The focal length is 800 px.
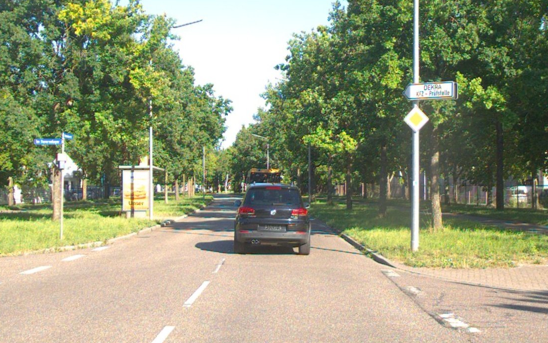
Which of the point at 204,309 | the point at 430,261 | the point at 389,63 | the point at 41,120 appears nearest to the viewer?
the point at 204,309

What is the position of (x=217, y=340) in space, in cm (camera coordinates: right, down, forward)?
(-57, 164, 814)

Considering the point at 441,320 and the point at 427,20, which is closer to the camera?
the point at 441,320

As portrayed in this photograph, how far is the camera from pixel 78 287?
42.4 feet

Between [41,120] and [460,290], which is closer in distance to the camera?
[460,290]

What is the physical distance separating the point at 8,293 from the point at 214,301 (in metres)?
3.52

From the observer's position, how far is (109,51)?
91.3 ft

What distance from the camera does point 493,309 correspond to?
34.2ft

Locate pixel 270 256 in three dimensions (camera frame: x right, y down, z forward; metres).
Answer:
(-0.09, 1.88, 18.45)

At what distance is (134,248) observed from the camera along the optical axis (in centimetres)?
2115

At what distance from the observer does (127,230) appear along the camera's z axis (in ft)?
86.2

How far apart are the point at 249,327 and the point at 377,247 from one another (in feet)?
37.5

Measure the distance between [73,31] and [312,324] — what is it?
73.9 ft

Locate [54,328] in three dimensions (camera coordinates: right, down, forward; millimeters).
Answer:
(-2442, 1666, 9005)

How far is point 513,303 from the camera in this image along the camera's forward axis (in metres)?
11.0

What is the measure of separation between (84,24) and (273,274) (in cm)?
1736

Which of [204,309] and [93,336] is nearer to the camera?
[93,336]

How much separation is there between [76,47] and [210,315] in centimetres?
1993

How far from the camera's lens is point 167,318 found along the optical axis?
31.4ft

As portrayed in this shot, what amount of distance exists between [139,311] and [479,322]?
13.7ft

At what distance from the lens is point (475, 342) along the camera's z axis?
26.8ft

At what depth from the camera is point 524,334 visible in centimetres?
856

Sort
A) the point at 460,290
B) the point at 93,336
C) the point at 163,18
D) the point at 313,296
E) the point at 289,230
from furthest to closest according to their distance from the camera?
the point at 163,18 > the point at 289,230 > the point at 460,290 > the point at 313,296 > the point at 93,336
